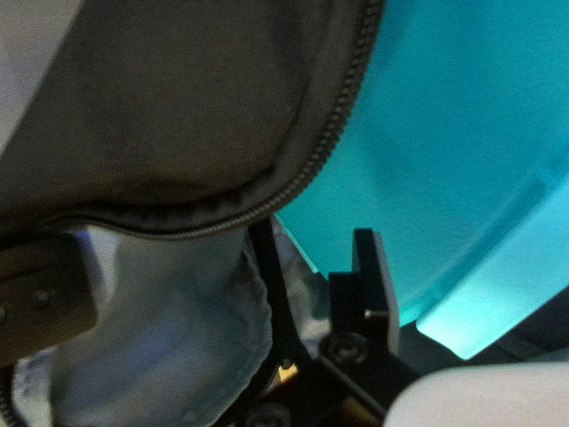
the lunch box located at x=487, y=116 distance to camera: 15.6 centimeters.
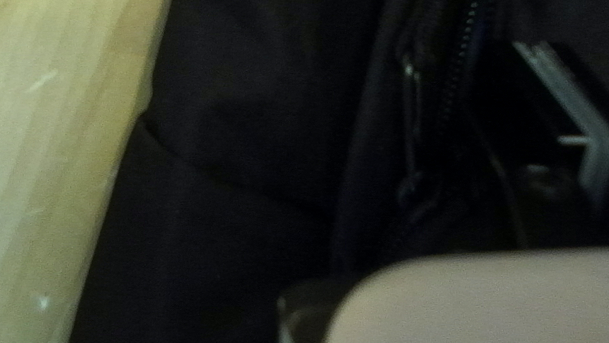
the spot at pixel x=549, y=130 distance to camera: 12.6 centimeters.
